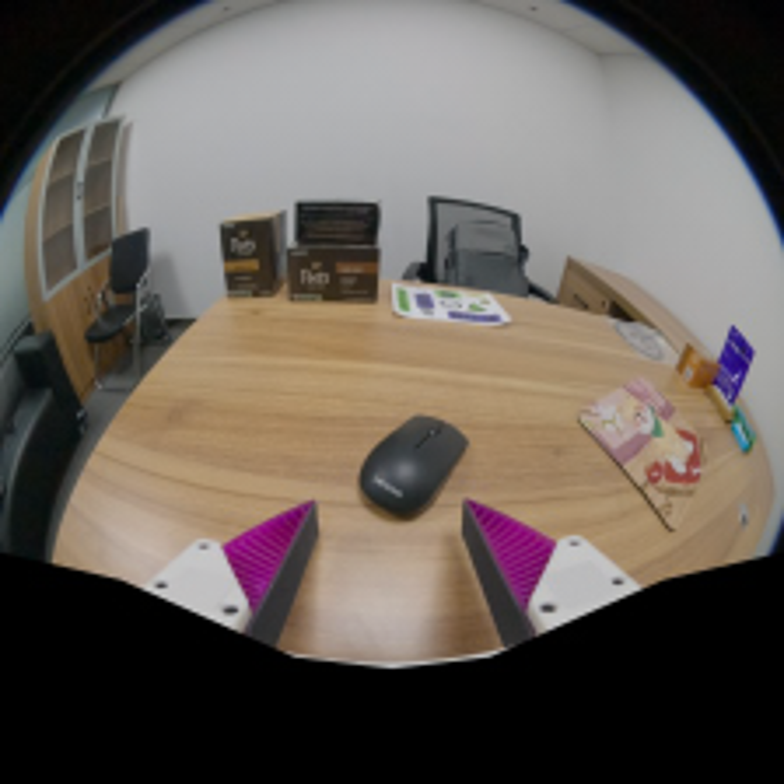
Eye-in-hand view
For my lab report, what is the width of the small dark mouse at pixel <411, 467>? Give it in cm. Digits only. 5.4
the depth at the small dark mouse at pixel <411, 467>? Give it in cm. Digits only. 21.9
